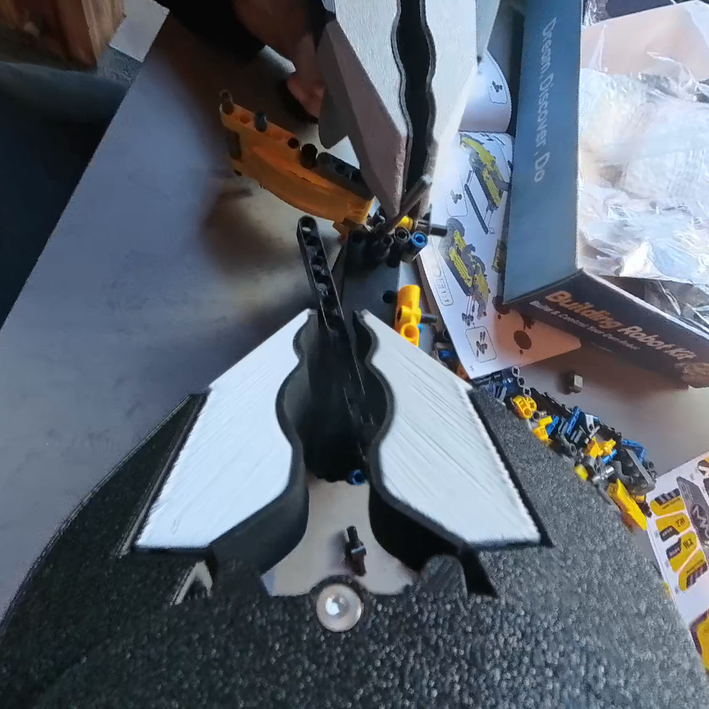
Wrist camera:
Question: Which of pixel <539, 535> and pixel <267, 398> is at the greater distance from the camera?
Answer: Looks like pixel <267, 398>.

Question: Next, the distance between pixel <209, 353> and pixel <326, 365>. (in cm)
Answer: It's about 8.0 cm.

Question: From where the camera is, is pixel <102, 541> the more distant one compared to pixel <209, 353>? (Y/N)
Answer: N

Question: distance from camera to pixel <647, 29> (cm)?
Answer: 29.8 cm.

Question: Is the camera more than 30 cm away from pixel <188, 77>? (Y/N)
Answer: N

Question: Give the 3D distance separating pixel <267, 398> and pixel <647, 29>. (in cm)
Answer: About 39.9 cm.

